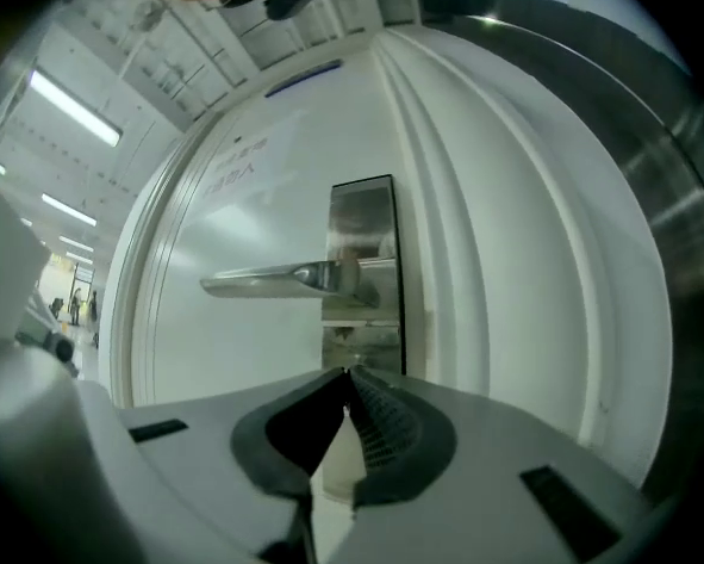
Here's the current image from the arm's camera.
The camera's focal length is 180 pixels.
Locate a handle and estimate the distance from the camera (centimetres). 265,280, 10.6 cm
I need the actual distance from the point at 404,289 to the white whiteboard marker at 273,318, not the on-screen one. Not found.
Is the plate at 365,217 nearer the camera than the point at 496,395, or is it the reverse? The point at 496,395.
